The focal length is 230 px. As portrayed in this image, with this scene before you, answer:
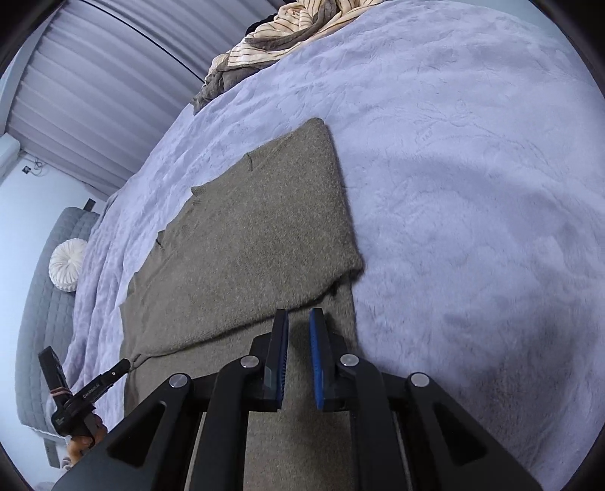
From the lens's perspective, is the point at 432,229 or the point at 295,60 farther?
the point at 295,60

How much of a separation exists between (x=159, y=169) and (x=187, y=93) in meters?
1.218

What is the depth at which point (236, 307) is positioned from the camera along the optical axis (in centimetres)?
15.8

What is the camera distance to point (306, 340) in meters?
0.122

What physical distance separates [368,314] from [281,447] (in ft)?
0.295

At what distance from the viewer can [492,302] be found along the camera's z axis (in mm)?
73

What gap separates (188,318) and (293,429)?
0.137 meters

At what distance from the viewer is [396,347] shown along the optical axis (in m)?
0.094

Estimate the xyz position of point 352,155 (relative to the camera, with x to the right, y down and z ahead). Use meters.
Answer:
(0.041, -0.076, 0.159)

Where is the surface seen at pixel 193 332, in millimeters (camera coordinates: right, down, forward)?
(-89, 64, 177)

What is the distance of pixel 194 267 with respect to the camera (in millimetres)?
219

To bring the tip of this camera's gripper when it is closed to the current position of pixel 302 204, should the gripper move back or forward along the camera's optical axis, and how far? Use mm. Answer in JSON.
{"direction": "forward", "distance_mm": 35}

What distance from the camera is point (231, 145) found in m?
0.287

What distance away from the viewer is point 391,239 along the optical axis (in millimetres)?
119

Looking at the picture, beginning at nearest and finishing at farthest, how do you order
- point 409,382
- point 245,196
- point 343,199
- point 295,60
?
point 409,382 < point 343,199 < point 245,196 < point 295,60

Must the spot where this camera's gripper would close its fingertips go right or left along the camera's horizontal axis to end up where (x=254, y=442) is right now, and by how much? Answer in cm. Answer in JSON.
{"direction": "left", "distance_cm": 2.8}

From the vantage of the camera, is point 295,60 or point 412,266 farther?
point 295,60

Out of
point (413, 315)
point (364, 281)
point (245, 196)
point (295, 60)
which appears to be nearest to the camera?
point (413, 315)

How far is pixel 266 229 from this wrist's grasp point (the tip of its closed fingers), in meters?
0.080

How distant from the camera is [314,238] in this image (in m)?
0.144

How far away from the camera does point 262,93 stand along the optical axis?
1.009ft

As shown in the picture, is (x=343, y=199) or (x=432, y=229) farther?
(x=343, y=199)

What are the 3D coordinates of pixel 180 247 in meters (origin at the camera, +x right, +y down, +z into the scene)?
(-0.149, -0.013, 0.268)

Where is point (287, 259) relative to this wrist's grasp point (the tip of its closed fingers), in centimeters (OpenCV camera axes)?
(-0.8, -3.5, 2.1)

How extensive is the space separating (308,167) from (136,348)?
32.9 cm

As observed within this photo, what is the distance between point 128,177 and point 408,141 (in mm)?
2313
